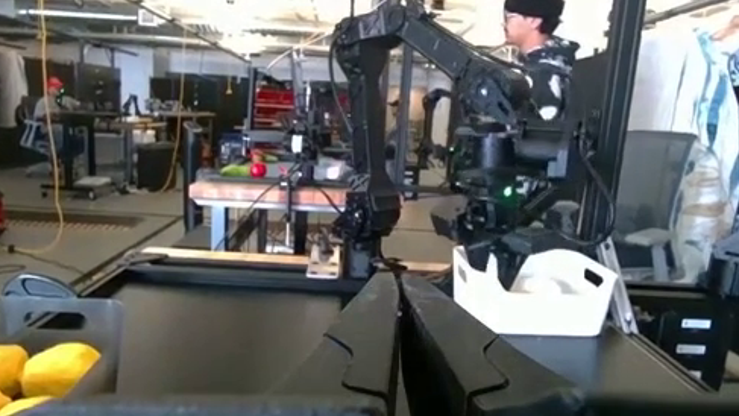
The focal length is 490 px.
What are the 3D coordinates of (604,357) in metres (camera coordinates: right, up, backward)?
(0.275, -0.175, -0.578)

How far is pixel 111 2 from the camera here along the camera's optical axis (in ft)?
15.30

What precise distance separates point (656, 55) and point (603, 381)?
3.13 m

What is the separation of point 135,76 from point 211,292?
4861 millimetres

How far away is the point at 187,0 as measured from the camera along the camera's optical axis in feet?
15.83

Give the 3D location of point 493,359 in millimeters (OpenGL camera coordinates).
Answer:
(17, -21, -67)

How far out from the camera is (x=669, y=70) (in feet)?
9.56

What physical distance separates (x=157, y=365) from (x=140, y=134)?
4.96 meters

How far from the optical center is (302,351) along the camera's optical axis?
21.36 inches

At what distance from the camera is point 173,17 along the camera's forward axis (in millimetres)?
4788

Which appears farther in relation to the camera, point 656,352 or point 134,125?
point 134,125

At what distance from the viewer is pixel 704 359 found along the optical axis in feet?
2.54

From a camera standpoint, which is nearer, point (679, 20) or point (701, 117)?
point (701, 117)

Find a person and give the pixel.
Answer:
(534, 28)

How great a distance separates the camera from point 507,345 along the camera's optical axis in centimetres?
7.2

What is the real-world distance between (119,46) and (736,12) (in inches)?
192.64

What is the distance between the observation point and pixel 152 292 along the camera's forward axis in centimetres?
68.5

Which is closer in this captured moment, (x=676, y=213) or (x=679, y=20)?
(x=676, y=213)
